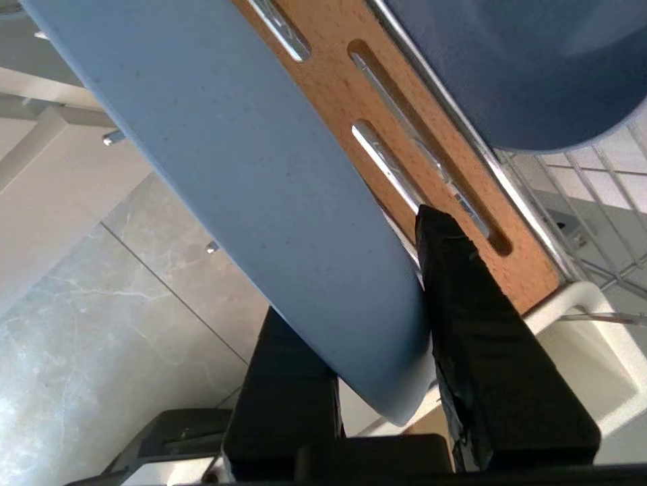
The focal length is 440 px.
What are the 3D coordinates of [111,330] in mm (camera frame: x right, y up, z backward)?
(-398, -164, -835)

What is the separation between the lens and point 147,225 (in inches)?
30.59

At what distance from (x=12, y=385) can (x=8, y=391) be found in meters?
0.02

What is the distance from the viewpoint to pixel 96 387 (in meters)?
0.86

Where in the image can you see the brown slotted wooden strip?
(421, 141)

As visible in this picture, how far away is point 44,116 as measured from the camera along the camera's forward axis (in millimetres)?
328

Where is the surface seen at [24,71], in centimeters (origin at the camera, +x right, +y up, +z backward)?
(-20.1, 11.5, -30.2)

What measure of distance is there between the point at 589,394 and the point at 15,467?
3.605ft

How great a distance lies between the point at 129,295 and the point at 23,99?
55.7cm

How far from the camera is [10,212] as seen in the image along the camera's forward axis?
391mm

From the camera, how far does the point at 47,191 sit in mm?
426

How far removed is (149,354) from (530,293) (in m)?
0.82

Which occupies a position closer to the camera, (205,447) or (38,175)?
(38,175)

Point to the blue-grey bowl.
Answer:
[542,67]

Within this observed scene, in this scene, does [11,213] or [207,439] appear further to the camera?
[207,439]

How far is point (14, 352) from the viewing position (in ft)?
2.73

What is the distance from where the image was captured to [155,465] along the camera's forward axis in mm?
621

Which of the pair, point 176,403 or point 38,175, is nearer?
point 38,175

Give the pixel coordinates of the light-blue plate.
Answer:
(259, 175)

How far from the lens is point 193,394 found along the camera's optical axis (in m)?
0.86
